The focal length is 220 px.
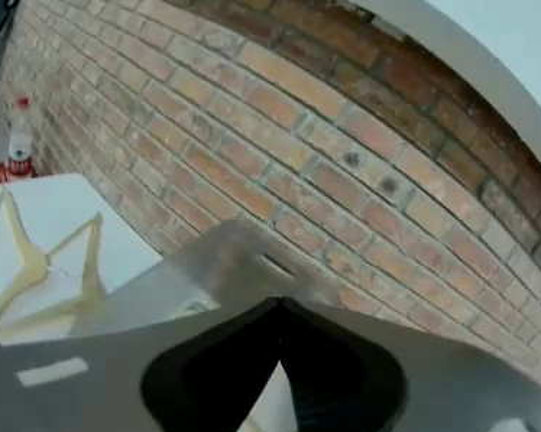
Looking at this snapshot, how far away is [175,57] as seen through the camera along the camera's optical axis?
15.49 inches

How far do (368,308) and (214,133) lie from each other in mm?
500

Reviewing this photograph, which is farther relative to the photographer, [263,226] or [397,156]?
[263,226]

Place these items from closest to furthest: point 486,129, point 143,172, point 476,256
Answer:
point 486,129 → point 476,256 → point 143,172

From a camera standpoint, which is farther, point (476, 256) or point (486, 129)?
point (476, 256)

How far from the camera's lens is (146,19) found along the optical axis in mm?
382

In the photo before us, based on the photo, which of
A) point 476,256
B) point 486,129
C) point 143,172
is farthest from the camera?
point 143,172

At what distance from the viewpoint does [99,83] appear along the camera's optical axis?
1.525 ft

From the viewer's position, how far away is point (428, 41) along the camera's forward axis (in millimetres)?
222

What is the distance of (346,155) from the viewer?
36.9 centimetres

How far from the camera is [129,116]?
46.4cm

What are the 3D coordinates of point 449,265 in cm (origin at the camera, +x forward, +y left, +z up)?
(37.3, -36.9, -11.2)

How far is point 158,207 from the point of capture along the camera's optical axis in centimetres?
50.6

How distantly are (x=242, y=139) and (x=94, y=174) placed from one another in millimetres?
483

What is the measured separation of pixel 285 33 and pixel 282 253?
17.30 inches

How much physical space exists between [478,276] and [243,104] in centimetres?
62.3

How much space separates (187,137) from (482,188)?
0.62 m

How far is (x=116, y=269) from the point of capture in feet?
1.42

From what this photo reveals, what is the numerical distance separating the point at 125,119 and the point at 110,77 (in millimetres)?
142

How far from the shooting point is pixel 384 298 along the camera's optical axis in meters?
0.43

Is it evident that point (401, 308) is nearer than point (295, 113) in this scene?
No

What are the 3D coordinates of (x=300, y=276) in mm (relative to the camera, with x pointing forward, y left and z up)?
(458, -62, -130)

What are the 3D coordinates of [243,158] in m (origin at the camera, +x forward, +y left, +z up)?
(0.420, 0.054, 0.114)
